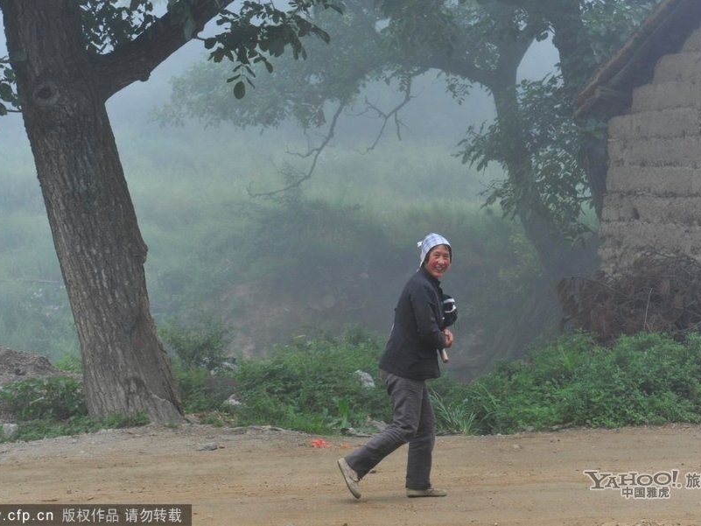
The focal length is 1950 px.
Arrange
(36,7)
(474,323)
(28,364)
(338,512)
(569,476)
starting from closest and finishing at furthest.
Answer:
1. (338,512)
2. (569,476)
3. (36,7)
4. (28,364)
5. (474,323)

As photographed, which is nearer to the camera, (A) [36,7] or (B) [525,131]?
(A) [36,7]

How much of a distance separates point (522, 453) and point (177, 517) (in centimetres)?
509

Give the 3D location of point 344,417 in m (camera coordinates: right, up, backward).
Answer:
(-0.06, -1.41, -17.87)

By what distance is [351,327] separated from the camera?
32313mm

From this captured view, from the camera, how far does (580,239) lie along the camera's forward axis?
111 feet

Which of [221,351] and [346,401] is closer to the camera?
[346,401]

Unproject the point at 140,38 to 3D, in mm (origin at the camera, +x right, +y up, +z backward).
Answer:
(-1898, 2025, -17652)

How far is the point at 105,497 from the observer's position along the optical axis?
37.8 feet

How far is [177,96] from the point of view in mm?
53270

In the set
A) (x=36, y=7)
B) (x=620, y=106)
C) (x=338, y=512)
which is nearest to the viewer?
(x=338, y=512)

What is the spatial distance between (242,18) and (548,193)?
15611 millimetres

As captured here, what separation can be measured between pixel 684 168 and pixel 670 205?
0.56 metres

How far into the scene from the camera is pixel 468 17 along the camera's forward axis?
135 feet

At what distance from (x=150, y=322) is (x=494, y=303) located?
2708 centimetres

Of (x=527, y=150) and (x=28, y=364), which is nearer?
(x=28, y=364)

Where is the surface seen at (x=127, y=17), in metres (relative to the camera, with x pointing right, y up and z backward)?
(-2.23, 2.45, -19.49)

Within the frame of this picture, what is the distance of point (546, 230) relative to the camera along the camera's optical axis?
3913 centimetres

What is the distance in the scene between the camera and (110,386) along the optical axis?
17057 millimetres

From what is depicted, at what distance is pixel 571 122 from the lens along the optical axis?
31978mm

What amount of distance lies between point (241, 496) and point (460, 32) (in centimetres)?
2751

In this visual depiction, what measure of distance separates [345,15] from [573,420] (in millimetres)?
26813

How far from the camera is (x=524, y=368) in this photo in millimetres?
20708
